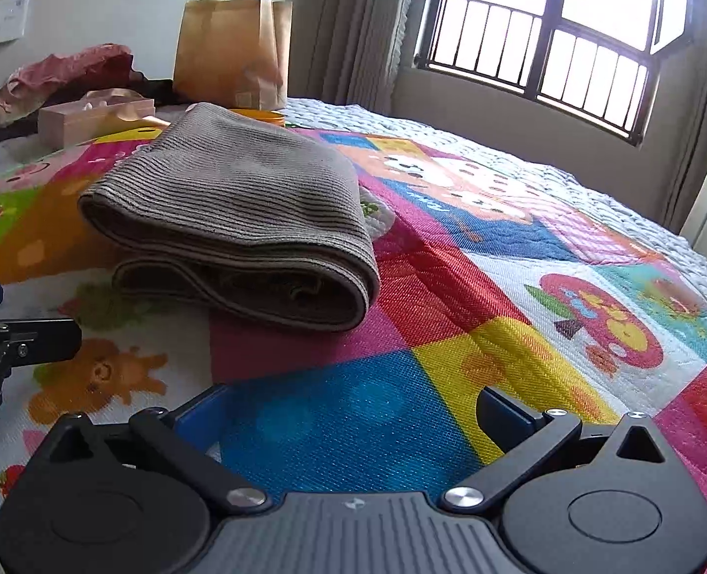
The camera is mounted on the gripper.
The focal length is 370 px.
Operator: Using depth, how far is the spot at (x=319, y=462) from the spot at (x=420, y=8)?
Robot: 231.3 cm.
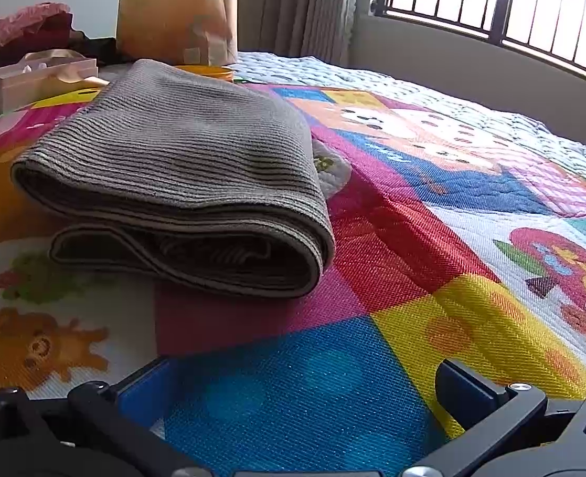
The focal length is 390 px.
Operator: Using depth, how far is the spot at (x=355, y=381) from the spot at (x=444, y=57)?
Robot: 205.6 cm.
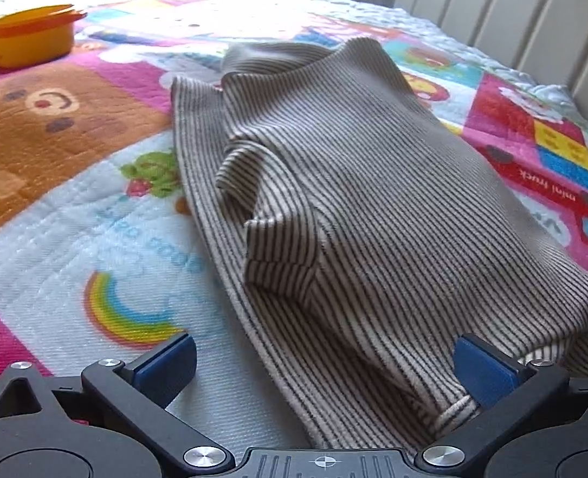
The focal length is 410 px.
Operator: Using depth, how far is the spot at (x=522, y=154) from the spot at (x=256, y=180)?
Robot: 33.1 cm.
